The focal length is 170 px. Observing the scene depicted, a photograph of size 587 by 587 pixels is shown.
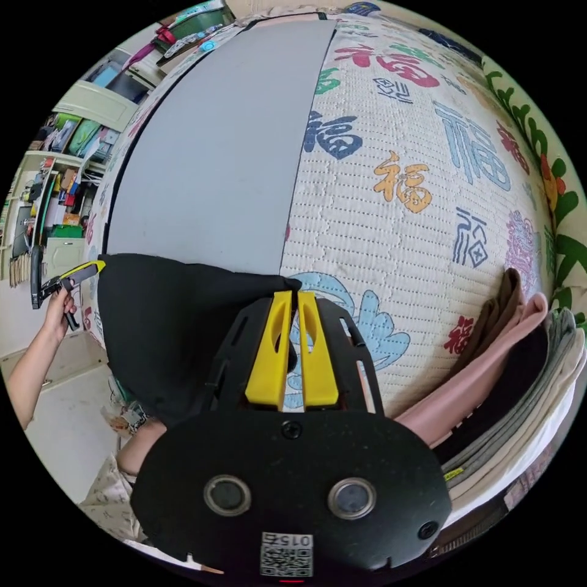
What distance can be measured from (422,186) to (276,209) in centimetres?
21.6

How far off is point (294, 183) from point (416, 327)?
26.5cm

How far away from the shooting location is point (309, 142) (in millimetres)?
199

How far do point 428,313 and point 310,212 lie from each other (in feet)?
0.719

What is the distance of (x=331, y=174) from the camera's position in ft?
0.664

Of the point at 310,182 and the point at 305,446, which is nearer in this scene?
the point at 305,446

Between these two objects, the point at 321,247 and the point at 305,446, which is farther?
the point at 321,247

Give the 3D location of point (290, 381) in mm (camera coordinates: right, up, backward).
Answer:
(0, -138, -266)

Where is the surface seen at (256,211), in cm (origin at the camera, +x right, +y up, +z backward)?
(-4.8, 12.2, -22.4)

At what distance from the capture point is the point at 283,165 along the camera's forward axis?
8.05 inches

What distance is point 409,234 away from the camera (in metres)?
0.191

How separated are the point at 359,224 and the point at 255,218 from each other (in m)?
0.143

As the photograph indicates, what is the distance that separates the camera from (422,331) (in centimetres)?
20.4

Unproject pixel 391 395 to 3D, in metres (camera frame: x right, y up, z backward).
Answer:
(0.165, -0.159, -0.228)

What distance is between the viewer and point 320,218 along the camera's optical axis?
0.218 meters

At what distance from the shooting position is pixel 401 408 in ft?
0.741

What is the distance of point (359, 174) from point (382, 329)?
0.719 ft

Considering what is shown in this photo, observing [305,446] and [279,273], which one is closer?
[305,446]

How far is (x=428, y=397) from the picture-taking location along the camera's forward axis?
0.181 m

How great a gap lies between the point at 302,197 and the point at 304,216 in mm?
28

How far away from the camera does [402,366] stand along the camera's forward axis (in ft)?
0.716
